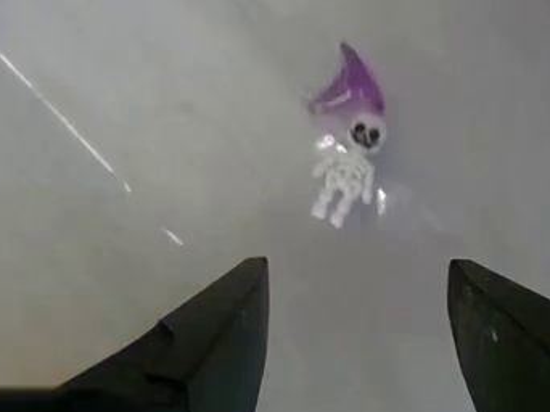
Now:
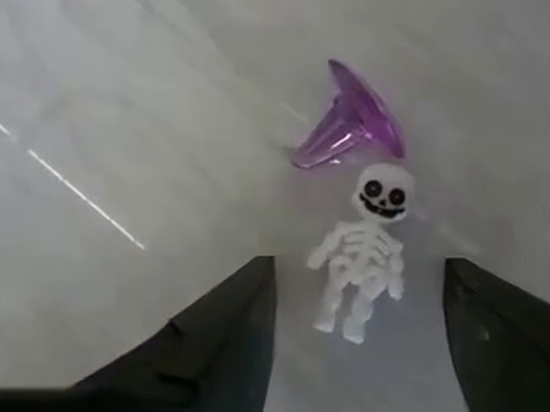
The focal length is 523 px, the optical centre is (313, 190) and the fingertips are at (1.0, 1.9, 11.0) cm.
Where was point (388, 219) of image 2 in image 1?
[367, 150]
